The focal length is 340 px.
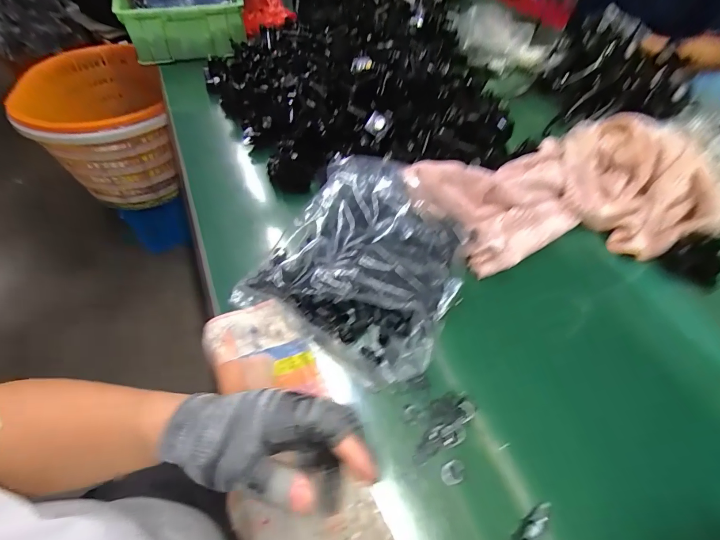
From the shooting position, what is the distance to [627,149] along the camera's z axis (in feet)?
1.814

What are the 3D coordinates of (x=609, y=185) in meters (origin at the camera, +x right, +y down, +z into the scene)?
(0.401, -0.135, 0.540)

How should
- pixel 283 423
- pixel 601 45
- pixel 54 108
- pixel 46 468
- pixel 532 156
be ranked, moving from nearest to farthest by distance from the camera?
pixel 283 423 < pixel 46 468 < pixel 532 156 < pixel 601 45 < pixel 54 108

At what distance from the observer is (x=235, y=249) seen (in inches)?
43.54

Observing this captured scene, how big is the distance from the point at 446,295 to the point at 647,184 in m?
0.407

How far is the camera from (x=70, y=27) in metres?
1.819

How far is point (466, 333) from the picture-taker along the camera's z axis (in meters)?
0.893

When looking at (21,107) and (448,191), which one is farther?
(21,107)

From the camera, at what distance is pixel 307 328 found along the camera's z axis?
43.5cm

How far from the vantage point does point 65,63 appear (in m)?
1.279

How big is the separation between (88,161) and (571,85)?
50.60 inches

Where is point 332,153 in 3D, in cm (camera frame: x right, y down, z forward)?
(-4.5, -18.9, 54.5)

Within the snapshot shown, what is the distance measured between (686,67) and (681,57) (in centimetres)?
2.3

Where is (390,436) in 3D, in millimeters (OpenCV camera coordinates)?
(34, 184, 372)

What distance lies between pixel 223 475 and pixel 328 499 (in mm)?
91

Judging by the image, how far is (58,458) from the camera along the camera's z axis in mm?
279

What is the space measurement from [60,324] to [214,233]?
1006 millimetres

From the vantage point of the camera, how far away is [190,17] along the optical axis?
0.831 m

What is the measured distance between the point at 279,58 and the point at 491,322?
0.816m

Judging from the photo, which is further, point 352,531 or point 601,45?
point 601,45

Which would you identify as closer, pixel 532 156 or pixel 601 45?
pixel 532 156

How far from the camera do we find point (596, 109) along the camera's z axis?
28.62 inches

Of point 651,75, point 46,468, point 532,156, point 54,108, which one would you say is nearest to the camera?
point 46,468
